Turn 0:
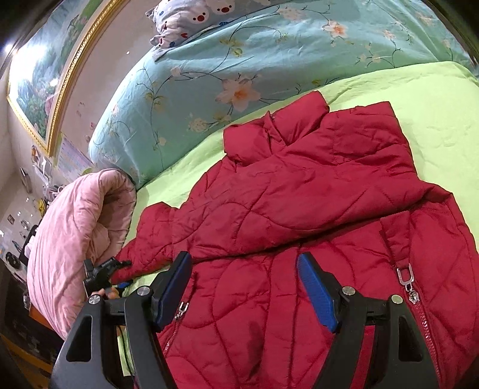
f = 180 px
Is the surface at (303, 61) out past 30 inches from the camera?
no

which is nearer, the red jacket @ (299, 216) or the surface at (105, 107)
red jacket @ (299, 216)

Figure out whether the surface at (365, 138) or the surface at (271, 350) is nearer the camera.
surface at (271, 350)

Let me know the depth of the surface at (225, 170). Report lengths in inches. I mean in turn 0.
16.4

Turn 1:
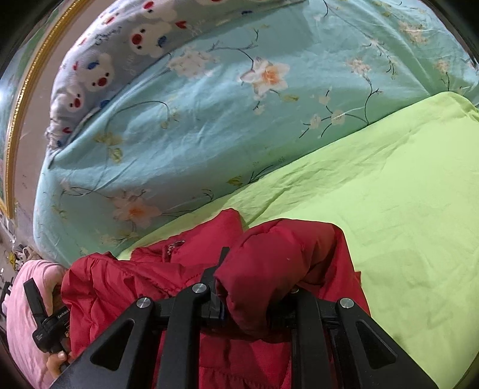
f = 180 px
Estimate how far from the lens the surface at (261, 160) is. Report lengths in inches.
11.0

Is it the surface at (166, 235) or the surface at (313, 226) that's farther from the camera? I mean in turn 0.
surface at (166, 235)

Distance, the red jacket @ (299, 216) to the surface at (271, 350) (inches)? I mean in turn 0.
6.2

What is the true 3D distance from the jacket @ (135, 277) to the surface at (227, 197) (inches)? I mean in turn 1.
8.0

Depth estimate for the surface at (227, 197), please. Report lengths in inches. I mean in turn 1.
12.3

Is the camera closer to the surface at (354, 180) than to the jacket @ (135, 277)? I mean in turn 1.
no

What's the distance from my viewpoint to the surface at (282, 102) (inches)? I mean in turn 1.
9.2

